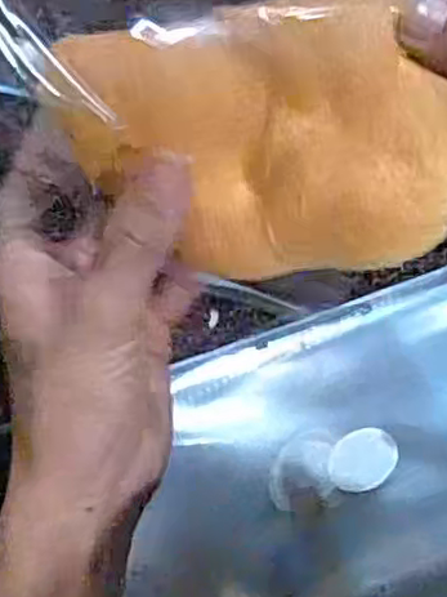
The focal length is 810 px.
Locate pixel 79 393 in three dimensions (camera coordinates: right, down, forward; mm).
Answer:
(-46, 30, 256)

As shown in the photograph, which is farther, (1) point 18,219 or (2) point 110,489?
(1) point 18,219

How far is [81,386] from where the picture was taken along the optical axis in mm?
257

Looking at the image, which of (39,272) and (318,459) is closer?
(39,272)

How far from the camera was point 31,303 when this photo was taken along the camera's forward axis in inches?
10.86

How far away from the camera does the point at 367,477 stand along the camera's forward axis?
427 millimetres

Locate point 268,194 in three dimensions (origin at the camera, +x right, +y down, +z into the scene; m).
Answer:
(0.014, -0.033, 0.258)

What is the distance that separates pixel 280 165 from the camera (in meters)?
0.257

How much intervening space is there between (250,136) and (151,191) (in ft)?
0.120

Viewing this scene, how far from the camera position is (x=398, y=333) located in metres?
0.450

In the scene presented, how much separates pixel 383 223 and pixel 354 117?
0.034 metres

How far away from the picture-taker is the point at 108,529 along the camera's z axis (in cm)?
27.2

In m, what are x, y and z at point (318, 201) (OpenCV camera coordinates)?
(0.030, -0.030, 0.254)

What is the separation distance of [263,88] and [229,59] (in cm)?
1.4

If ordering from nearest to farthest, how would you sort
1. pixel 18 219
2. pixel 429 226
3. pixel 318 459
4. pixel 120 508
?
pixel 429 226 → pixel 120 508 → pixel 18 219 → pixel 318 459

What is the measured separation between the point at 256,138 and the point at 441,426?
0.244 metres

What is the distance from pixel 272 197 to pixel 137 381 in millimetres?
75

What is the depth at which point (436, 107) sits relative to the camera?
246mm

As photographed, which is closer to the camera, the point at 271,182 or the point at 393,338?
the point at 271,182

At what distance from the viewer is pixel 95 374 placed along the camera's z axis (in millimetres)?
258

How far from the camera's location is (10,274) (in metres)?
0.287

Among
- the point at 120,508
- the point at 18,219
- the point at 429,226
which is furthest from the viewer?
the point at 18,219

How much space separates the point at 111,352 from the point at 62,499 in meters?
0.049
